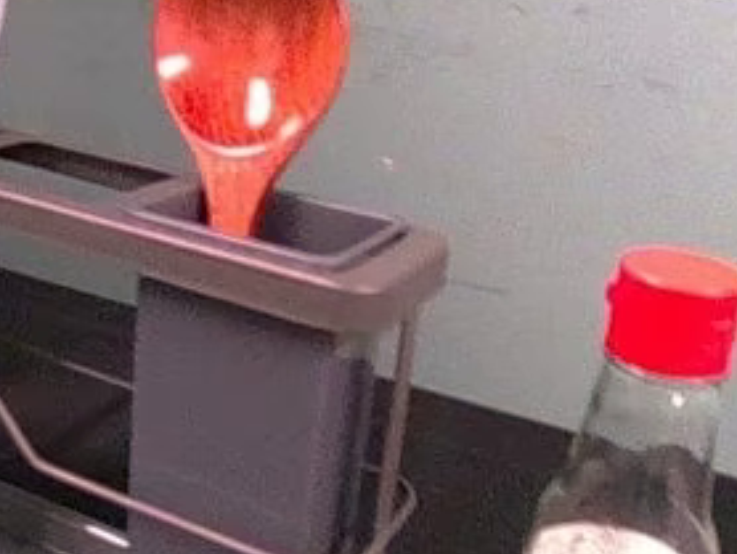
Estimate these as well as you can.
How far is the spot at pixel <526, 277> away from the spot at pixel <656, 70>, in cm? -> about 18.6 cm
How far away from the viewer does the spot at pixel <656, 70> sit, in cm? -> about 77.2 cm
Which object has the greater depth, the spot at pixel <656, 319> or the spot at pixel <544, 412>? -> the spot at pixel <544, 412>
